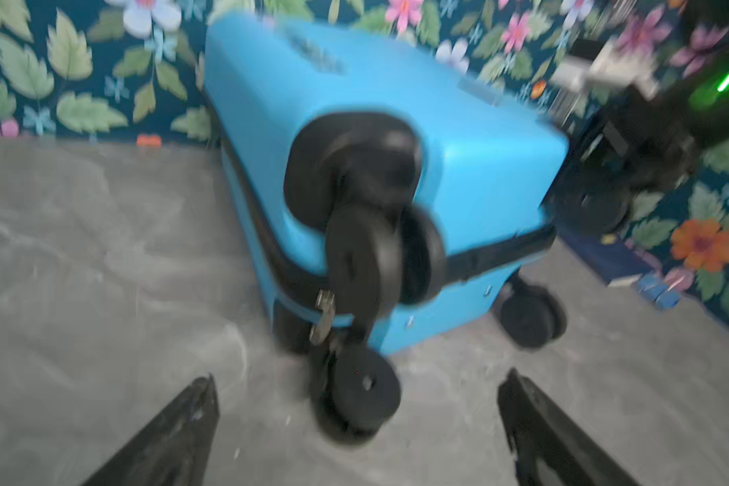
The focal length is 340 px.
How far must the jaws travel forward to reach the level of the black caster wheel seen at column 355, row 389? Estimated 108 millimeters.
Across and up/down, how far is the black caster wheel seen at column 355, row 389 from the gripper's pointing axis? You'd move 6 millimeters left and 142 millimeters down.
